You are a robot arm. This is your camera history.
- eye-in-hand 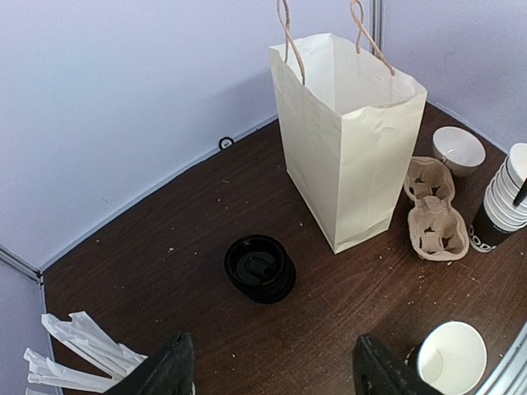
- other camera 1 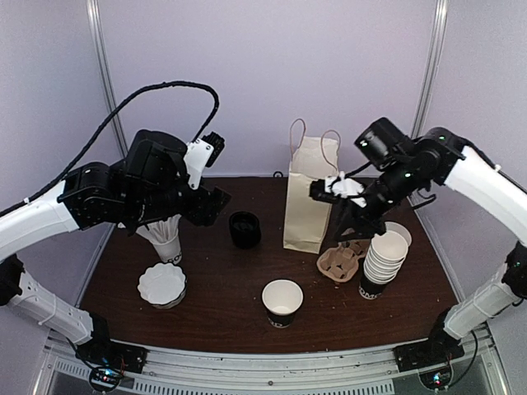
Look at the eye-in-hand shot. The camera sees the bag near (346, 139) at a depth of 26 centimeters.
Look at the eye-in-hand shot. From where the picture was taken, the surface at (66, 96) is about 40 centimeters away.
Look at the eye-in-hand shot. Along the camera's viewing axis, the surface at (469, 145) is 47 centimeters out.
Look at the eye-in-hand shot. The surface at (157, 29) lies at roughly 42 centimeters from the camera.
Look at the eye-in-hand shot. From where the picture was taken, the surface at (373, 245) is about 45 centimeters away.
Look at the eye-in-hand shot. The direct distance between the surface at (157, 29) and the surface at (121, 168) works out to 31 centimeters.
